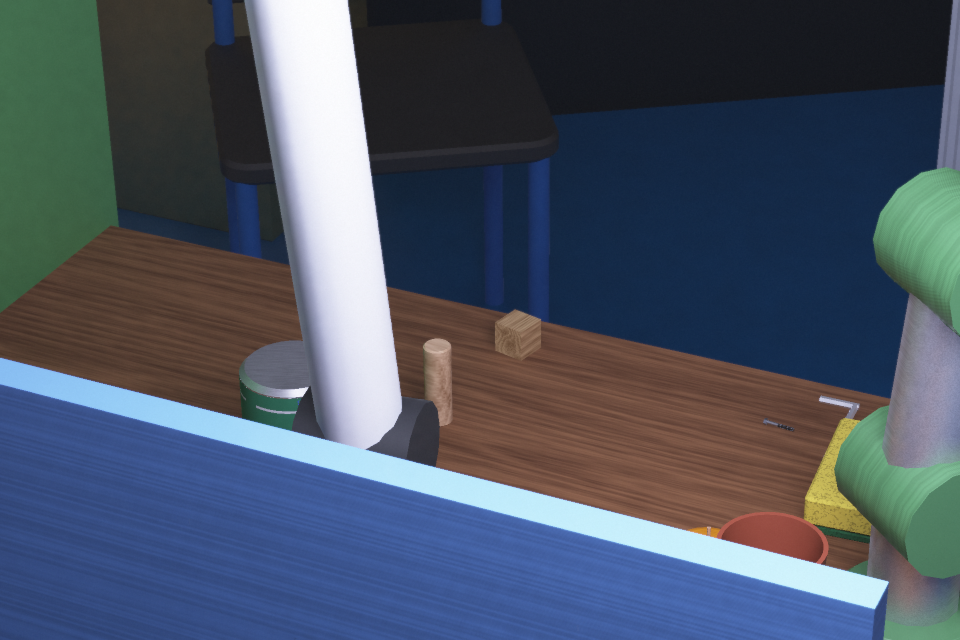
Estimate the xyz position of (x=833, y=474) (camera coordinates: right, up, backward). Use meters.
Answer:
(0.251, -0.109, -1.668)

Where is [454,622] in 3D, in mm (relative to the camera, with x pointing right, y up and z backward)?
(-11, -136, -1057)

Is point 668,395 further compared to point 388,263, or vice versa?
point 388,263

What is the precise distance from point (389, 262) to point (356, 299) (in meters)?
2.40

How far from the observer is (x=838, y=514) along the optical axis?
5.381ft

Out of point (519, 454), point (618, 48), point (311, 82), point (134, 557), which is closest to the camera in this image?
point (134, 557)

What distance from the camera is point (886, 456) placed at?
1.47 meters

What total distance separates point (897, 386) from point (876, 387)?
1.95 metres

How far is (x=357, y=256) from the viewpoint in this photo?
1.28 meters

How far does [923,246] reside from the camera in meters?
1.39

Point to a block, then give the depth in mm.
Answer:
(518, 335), 1852 mm

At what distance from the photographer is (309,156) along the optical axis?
1.23m

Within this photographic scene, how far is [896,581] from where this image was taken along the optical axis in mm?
1495

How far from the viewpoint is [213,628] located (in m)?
1.13

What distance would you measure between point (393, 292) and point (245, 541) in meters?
0.88

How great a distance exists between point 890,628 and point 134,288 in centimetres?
75.5

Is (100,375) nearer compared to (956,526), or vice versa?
(956,526)

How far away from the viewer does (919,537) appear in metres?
1.45
